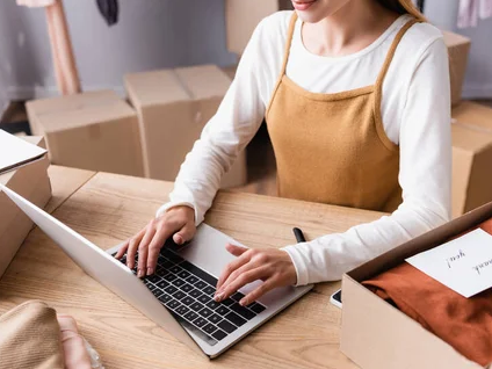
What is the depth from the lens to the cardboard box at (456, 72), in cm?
239.8
